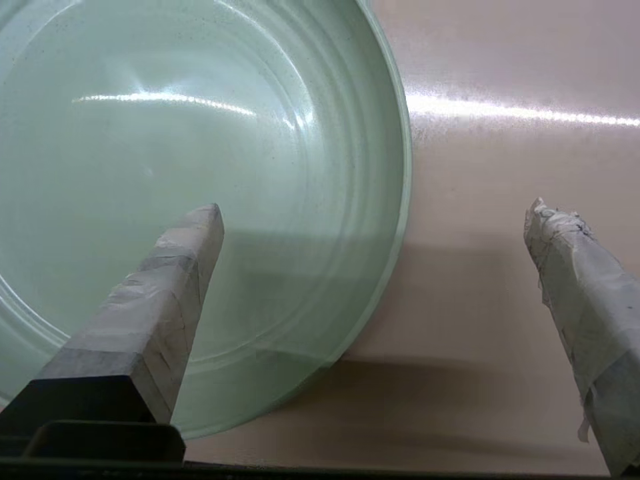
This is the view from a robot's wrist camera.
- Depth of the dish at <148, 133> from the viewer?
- 17.9cm
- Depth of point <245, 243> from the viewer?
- 17.8cm
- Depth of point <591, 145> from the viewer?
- 16.7cm
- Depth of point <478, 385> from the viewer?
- 17.8cm
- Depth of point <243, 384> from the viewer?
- 15.4cm
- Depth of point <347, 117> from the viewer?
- 16.3cm
